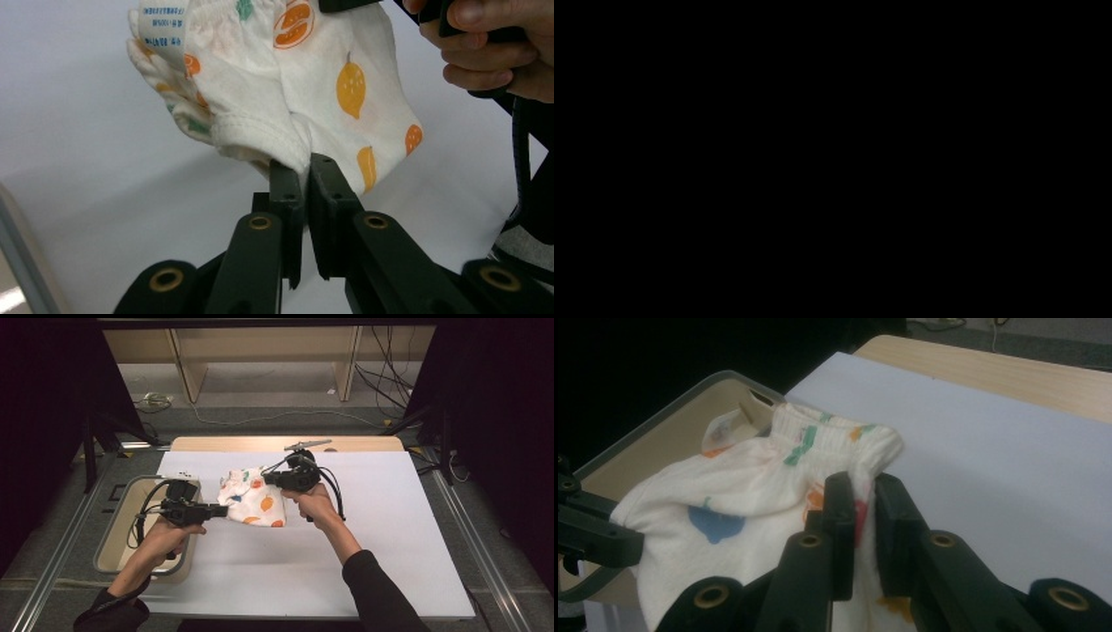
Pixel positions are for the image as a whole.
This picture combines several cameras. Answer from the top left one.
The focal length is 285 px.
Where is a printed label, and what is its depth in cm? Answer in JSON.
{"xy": [164, 30], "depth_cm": 9.4}
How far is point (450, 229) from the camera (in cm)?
32.1
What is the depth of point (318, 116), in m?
0.15
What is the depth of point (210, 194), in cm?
24.7
